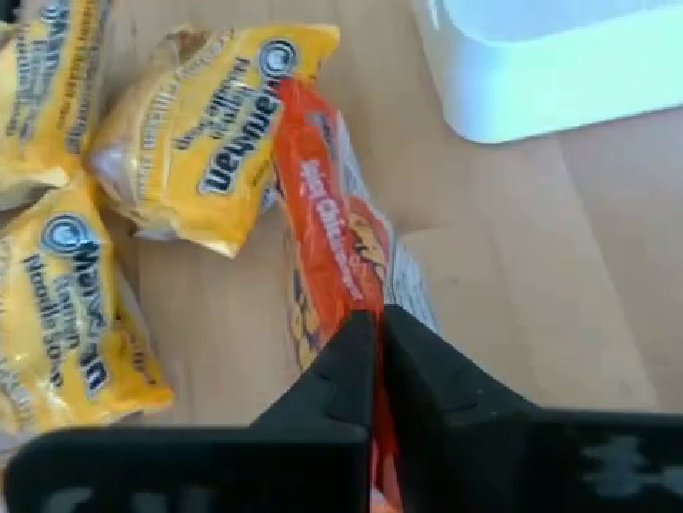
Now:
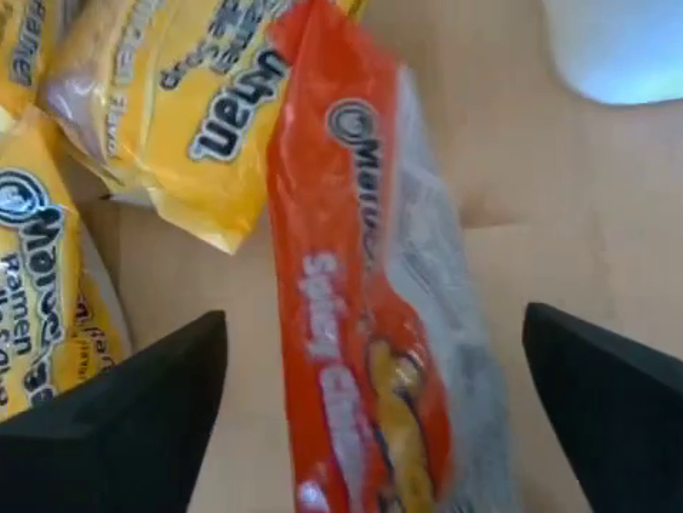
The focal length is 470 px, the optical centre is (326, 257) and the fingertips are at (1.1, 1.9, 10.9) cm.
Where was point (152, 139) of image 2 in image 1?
[171, 183]
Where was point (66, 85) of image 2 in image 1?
[105, 153]
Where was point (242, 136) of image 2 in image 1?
[234, 177]
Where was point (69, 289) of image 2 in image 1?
[109, 295]
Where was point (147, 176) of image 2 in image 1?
[168, 210]
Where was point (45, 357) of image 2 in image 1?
[92, 346]
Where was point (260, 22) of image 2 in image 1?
[242, 104]
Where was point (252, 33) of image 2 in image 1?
[237, 112]
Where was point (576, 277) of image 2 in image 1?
[478, 263]
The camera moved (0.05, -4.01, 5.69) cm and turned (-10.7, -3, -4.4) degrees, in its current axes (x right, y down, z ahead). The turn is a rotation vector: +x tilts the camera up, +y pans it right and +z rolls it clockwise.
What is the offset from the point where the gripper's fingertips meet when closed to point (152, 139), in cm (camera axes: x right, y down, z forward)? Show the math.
In image 1: (171, 183)
Lens distortion: small
Corrected for the turn = (171, 183) rotated by (10.7, 3, 4.4) degrees = (201, 80)
Disparity in y = 80 − 139 = -59 px
Pixels from centre = 80 − 257 = -177 px
Depth = (focal length × move down − pixels from centre × move ahead) ÷ disparity = (470 × (-4.01) − (-177) × 5.69) ÷ (-59) = (-1884.7 − (-1007.13)) ÷ (-59) = -877.57 ÷ (-59) = 14.9 cm
Right of the camera = (x − centre x) × depth ÷ focal length = (152 − 326) × 14.9 ÷ 470 = -5.5 cm
Down from the camera = (y − centre y) × depth ÷ focal length = (139 − 257) × 14.9 ÷ 470 = -3.7 cm
Offset = (right, down, depth) − fingertips = (-5.5, -3.7, 14.9) − (1.1, 1.9, 10.9) = (-6.6, -5.6, 4.0) cm
Would the fingertips close on that exact spot? no
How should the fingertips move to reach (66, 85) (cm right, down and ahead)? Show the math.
In image 1: (105, 153)
Lens distortion: small
Corrected for the turn = (105, 153) rotated by (10.7, 3, 4.4) degrees = (134, 43)
Disparity in x = 134 − 66 = 68 px
Pixels from centre = 134 − 326 = -192 px
Depth = (focal length × move right − pixels from centre × move ahead) ÷ disparity = (470 × 0.05 − (-192) × 5.69) ÷ 68 = (23.5 − (-1092.48)) ÷ 68 = 1115.98 ÷ 68 = 16.4 cm
Right of the camera ≈ -9.2 cm
Down from the camera ≈ -6.1 cm
Offset = (right, down, depth) − fingertips = (-9.2, -6.1, 16.4) − (1.1, 1.9, 10.9) = (-10.3, -8.0, 5.5) cm
Would the fingertips close on that exact spot? no
